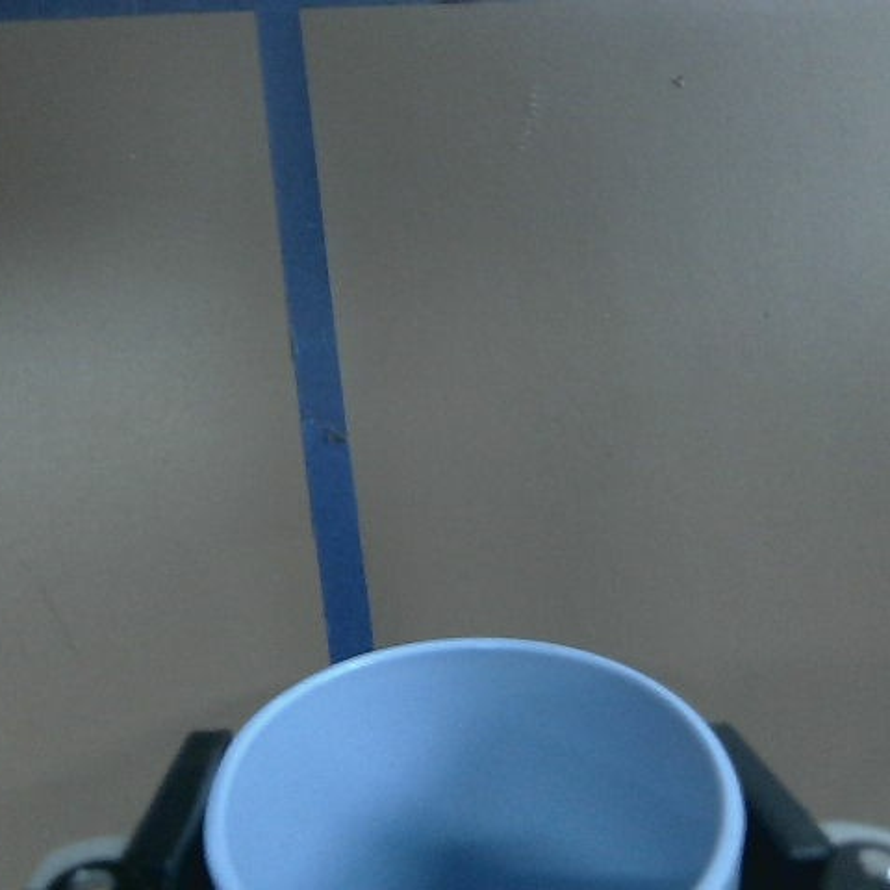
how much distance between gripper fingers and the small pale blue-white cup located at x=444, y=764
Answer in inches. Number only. 0.6
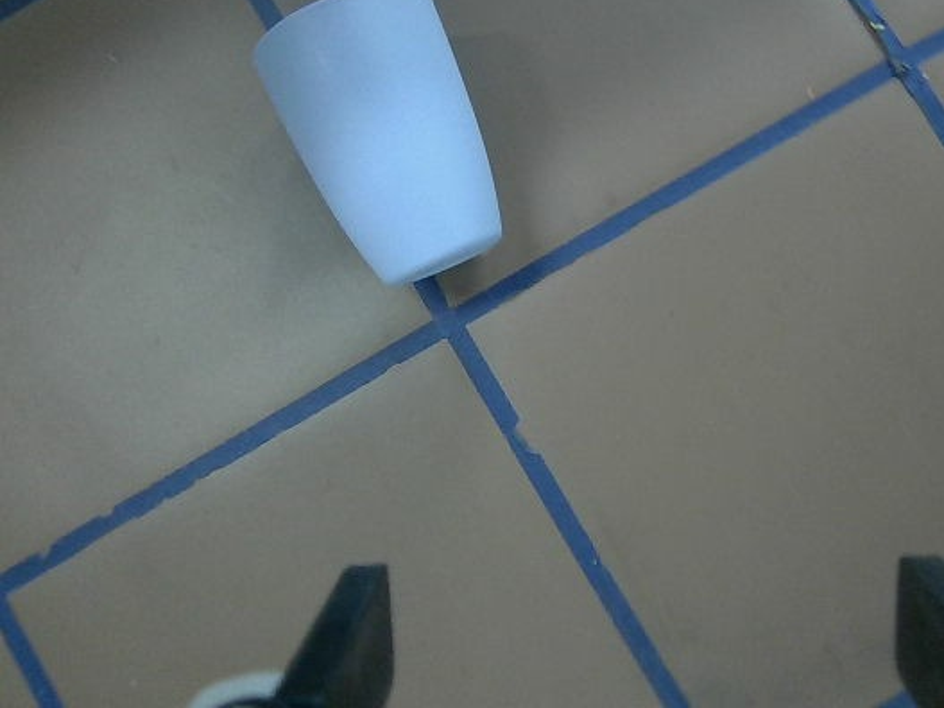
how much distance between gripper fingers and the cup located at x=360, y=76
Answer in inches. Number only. 8.9
